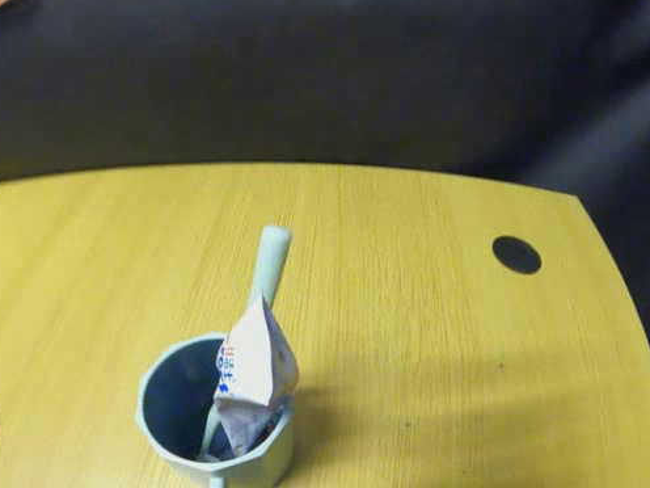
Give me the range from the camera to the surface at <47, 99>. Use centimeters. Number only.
42.6

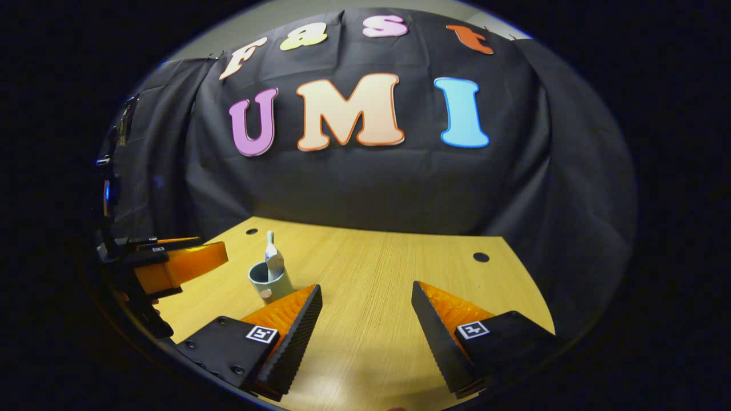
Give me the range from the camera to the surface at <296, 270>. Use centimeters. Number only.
47.3

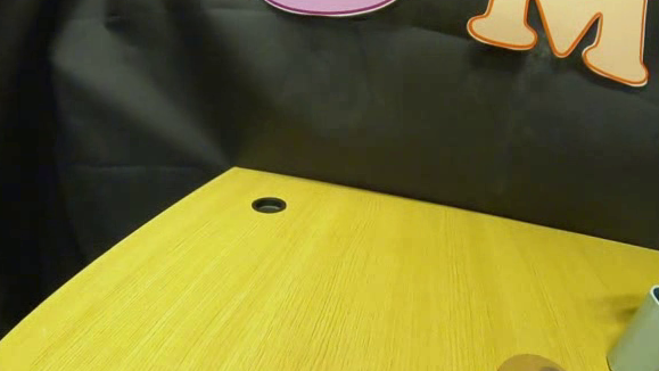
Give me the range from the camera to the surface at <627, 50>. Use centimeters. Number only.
41.5

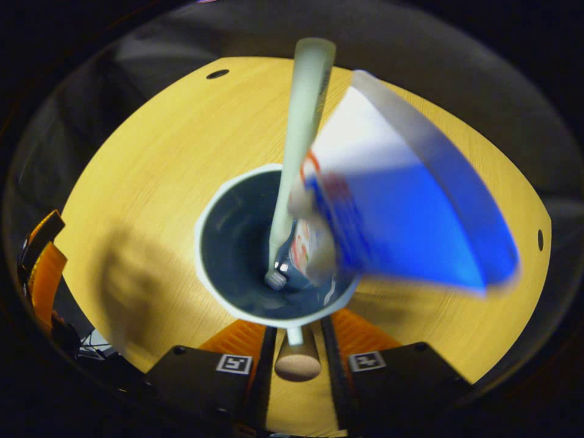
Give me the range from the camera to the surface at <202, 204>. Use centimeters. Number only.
22.4

